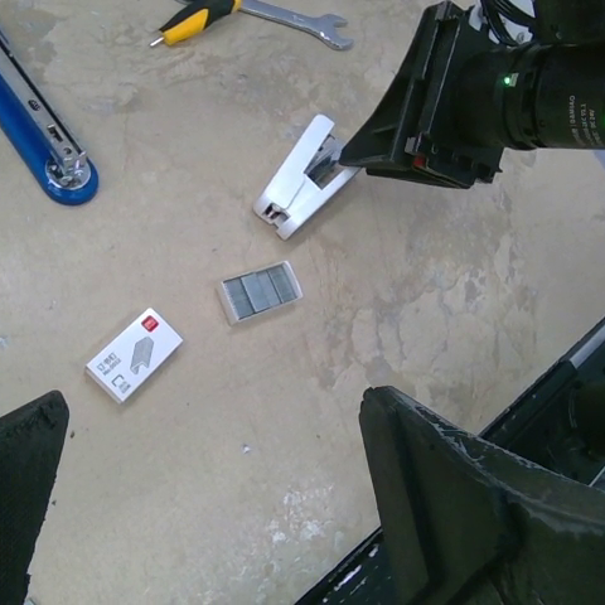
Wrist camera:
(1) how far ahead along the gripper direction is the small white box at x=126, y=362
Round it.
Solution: 0.11 m
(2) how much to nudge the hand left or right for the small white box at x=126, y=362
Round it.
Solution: 0.07 m to the left
